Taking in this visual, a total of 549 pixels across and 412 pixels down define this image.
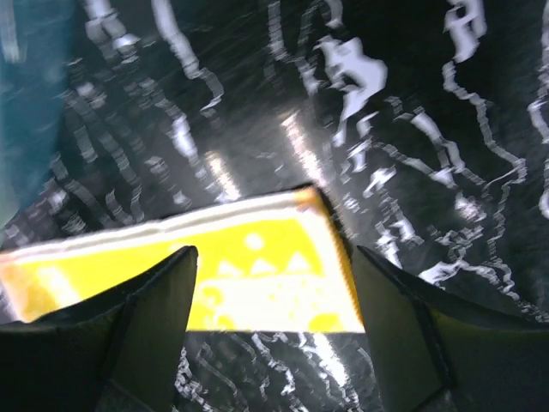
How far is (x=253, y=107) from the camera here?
20.5cm

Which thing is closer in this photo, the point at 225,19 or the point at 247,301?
the point at 225,19

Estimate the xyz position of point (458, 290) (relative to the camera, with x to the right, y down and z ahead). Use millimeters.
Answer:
(121, 54, 222)

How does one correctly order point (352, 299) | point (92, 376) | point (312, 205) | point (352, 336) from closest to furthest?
point (92, 376), point (312, 205), point (352, 299), point (352, 336)

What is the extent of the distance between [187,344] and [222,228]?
19.4 centimetres

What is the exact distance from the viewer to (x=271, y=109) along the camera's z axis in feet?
0.66

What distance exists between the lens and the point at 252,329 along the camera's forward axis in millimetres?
321

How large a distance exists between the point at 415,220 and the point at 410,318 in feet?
0.45

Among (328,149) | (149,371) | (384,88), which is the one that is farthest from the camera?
(328,149)

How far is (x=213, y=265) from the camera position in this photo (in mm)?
287

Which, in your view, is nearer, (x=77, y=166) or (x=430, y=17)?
(x=430, y=17)

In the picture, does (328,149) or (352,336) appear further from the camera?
(352,336)

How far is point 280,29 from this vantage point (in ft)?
0.58

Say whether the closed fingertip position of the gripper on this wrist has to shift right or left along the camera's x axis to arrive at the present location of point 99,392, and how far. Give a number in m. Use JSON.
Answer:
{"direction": "left", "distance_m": 0.034}

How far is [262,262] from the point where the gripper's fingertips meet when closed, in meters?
0.12

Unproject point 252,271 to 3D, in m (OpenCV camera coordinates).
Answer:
(-0.021, 0.051, 0.277)

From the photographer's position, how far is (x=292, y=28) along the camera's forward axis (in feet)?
0.57

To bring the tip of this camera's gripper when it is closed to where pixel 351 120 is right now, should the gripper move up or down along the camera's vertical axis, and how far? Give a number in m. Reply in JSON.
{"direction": "up", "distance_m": 0.069}

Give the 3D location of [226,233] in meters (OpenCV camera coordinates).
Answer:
(-0.040, 0.018, 0.264)

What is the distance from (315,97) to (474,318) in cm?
14.8

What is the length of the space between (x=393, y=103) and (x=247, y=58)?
0.09 meters

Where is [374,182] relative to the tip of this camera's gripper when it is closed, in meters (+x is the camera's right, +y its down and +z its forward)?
(0.060, -0.036, 0.054)

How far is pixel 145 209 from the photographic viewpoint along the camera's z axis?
0.29 m

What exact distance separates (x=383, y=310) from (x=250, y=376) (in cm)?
31.6

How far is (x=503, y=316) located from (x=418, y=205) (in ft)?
0.43

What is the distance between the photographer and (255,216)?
246 millimetres

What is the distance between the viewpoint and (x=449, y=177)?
0.19 metres
